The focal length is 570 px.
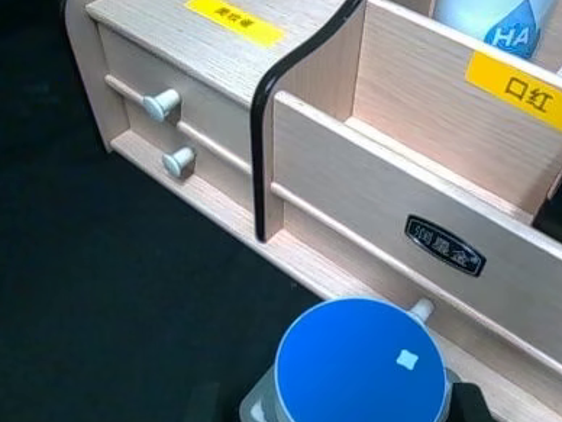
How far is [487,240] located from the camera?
0.579ft

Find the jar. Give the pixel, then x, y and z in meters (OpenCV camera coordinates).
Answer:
[359,396], at (0.024, 0.056, 0.170)

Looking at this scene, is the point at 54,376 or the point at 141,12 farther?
the point at 141,12

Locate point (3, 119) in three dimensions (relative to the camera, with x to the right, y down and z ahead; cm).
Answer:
(-15.7, -5.2, 33.1)

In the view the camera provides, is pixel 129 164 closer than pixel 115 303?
No

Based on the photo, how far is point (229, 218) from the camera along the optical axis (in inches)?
11.01

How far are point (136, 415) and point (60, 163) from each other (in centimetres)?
15.0

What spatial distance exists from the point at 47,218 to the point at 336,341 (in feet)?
0.56

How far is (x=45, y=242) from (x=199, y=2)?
133 millimetres

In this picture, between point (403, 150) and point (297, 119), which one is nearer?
point (297, 119)

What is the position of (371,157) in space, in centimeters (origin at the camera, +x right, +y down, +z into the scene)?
(3.1, -1.8, 19.1)

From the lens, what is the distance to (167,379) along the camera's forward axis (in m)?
0.23

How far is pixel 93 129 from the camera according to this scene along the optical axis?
0.30 meters

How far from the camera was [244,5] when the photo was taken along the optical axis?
260 millimetres

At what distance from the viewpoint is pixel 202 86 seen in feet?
0.77

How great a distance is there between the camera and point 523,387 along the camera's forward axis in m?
0.22

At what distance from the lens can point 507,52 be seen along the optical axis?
20.1cm
